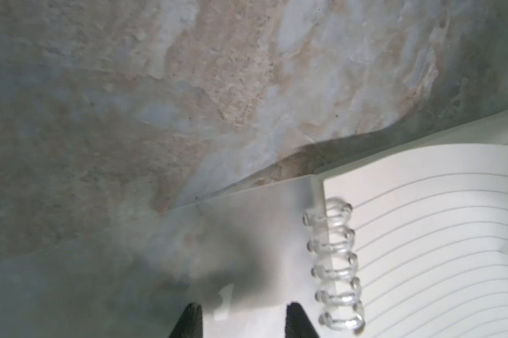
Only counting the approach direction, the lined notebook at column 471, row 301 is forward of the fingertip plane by 31 millimetres.
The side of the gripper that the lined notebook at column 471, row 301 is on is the right.
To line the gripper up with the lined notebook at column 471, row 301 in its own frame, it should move 114 millimetres to the right and 37 millimetres down.
